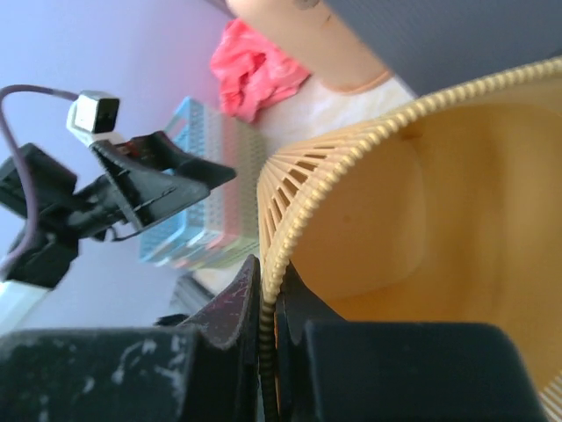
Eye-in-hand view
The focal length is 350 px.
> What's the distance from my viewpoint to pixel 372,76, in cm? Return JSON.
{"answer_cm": 54.5}
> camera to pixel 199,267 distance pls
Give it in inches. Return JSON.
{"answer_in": 28.5}
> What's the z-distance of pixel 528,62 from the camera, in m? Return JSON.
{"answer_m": 0.298}
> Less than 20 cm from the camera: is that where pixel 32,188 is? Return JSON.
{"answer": false}
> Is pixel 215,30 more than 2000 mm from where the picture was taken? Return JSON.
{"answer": false}
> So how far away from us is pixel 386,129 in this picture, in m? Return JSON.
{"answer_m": 0.086}
